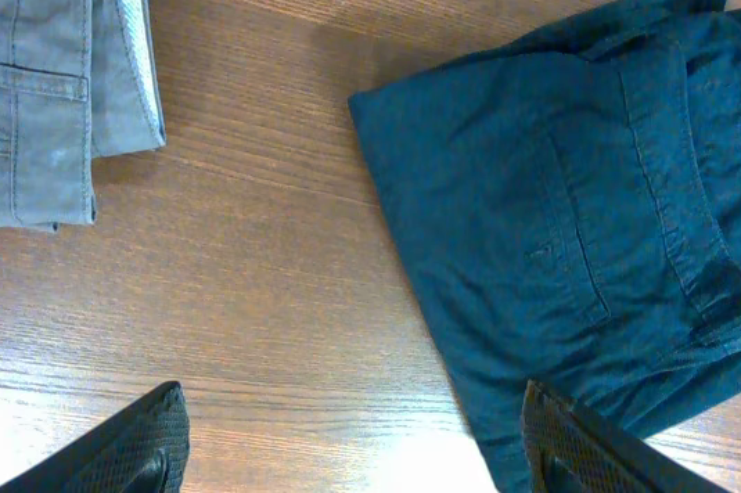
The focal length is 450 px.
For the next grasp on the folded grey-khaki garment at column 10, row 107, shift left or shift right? left
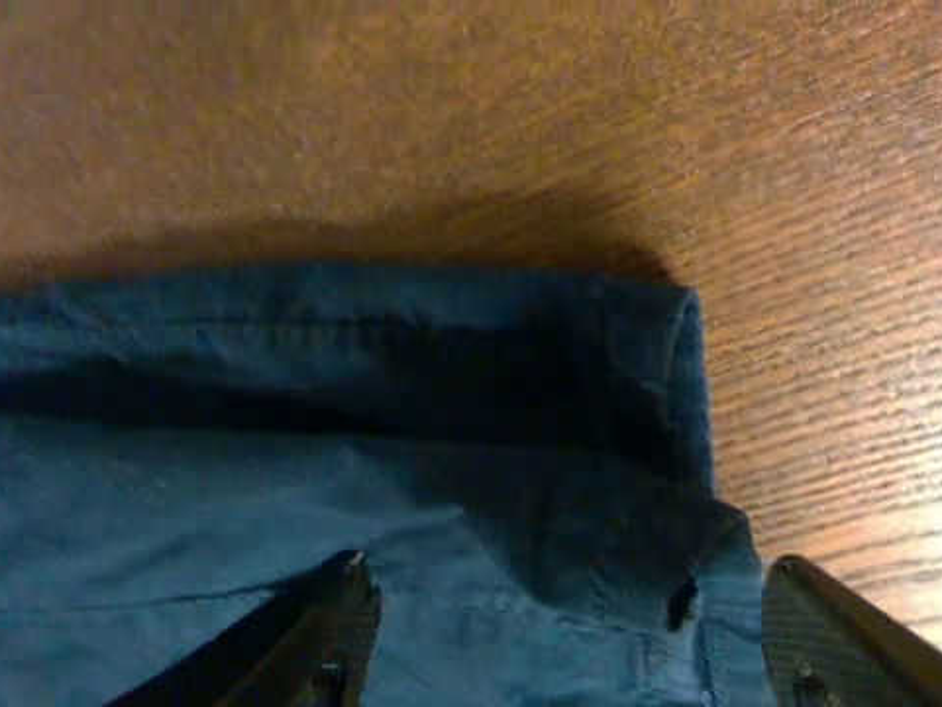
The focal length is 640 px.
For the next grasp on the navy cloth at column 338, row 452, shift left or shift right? left
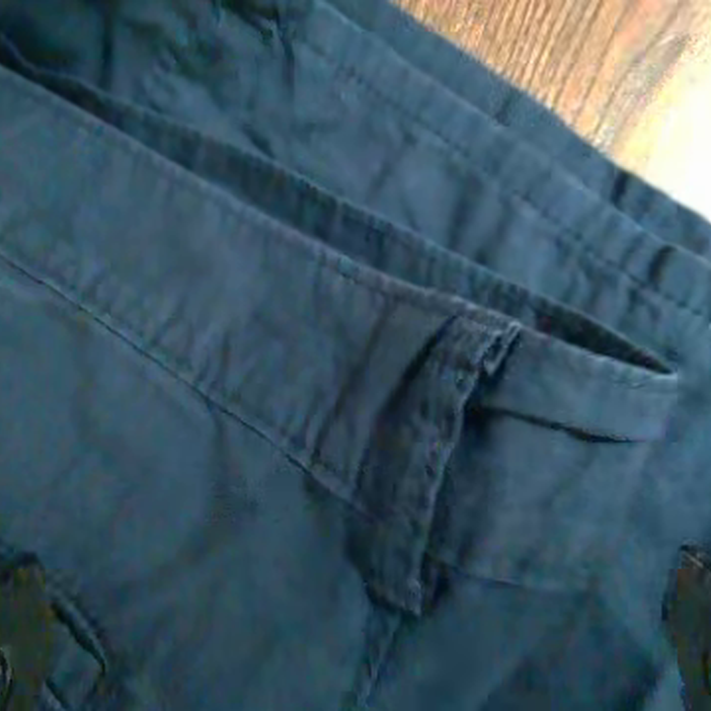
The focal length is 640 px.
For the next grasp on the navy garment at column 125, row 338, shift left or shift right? left
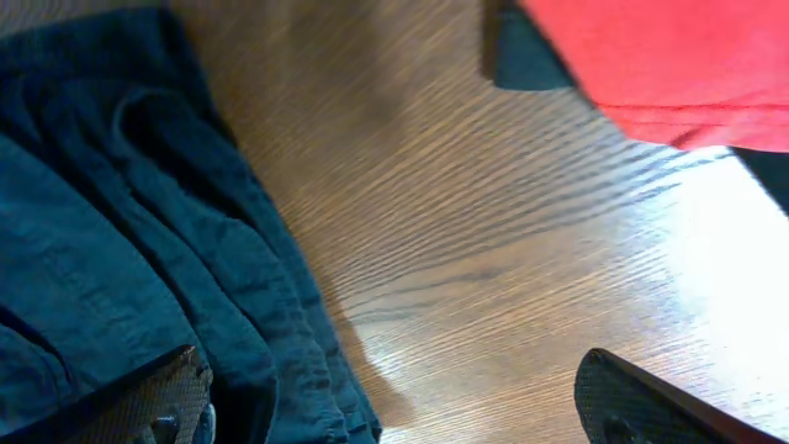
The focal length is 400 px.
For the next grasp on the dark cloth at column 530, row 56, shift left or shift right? right
